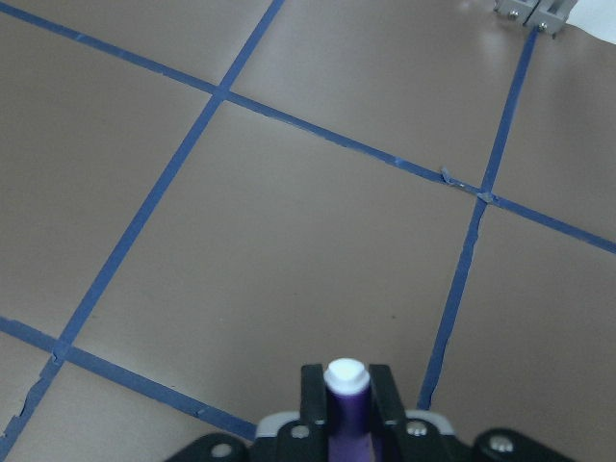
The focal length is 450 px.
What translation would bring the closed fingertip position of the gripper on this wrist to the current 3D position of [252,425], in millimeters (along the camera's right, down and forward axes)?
(-51, 71, 136)

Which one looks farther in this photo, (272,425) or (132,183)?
(132,183)

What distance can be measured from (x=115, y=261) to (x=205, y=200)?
0.08 m

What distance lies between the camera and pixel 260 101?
39.6cm

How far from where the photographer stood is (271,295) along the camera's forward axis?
13.03 inches

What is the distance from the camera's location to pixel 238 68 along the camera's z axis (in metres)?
0.41

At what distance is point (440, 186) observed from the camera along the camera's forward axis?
380 millimetres

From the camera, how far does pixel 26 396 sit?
11.43 inches

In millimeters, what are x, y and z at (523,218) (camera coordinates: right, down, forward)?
(179, -12, 377)

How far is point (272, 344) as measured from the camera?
12.50 inches

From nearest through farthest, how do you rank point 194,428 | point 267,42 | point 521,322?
point 194,428 → point 521,322 → point 267,42

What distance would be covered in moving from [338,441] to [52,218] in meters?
0.31

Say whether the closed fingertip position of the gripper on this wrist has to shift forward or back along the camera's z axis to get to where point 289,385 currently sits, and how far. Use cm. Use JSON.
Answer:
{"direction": "forward", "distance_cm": 14.8}

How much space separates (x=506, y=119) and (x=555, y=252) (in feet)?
0.43

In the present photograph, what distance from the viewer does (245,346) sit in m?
0.32

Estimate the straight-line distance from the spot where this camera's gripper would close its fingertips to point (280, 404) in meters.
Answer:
0.16

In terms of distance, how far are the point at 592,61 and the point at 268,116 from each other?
33.8 centimetres

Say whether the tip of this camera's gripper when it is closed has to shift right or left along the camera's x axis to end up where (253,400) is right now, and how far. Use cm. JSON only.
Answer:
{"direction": "left", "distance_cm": 5.1}

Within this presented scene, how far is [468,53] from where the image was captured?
0.44 meters

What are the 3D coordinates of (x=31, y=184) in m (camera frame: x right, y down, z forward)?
(-0.217, -0.038, 0.346)

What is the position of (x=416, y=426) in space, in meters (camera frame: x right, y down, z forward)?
(0.027, 0.049, 0.113)

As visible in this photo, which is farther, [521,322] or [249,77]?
[249,77]

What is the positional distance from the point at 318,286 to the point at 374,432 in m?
0.23

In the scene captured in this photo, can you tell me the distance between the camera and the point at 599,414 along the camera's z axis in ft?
1.05

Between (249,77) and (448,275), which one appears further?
(249,77)

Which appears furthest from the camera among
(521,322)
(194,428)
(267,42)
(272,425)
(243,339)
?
(267,42)

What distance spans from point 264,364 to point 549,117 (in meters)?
0.34
